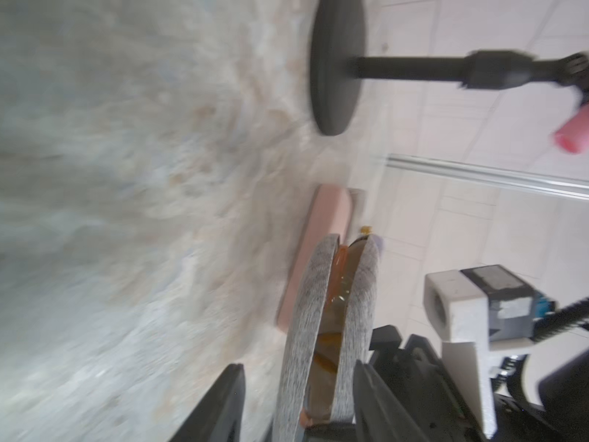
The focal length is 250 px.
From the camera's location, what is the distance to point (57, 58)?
7.6cm

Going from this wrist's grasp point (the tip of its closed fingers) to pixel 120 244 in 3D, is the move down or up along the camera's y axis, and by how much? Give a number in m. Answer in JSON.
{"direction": "up", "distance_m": 0.046}

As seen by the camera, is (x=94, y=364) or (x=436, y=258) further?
(x=436, y=258)

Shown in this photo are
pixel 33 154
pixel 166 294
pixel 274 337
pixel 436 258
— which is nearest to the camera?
pixel 33 154

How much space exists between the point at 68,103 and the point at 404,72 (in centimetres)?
23.3

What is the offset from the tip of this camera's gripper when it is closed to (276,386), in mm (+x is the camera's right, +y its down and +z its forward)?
(-25, 137, 204)

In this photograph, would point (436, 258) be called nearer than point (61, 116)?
No

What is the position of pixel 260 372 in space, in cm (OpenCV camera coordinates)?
(-3.4, 14.4, 24.5)

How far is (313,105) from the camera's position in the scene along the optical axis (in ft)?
0.707

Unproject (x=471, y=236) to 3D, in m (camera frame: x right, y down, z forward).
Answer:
(0.475, 0.040, 0.649)

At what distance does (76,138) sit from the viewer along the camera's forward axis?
8.3 centimetres

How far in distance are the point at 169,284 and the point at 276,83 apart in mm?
135

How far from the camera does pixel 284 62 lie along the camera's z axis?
0.564 ft

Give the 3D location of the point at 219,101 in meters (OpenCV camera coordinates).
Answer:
(-0.039, -0.058, 0.132)

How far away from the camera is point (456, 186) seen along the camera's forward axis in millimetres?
677

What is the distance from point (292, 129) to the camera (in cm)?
20.1

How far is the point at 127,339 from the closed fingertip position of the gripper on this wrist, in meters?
0.081

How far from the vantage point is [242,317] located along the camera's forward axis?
0.629ft

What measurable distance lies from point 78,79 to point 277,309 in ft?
0.699

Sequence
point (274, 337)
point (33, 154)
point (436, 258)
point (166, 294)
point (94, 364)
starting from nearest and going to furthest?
point (33, 154), point (94, 364), point (166, 294), point (274, 337), point (436, 258)

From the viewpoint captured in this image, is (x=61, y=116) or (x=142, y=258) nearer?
(x=61, y=116)

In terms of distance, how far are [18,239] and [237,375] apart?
0.078 m

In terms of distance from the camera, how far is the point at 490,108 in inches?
17.18

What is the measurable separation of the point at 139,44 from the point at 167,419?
18.0 cm

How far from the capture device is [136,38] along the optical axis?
0.093m

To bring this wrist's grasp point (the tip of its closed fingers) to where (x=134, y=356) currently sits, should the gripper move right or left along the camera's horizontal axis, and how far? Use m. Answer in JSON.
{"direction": "left", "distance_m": 0.079}

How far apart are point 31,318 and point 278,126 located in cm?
15.8
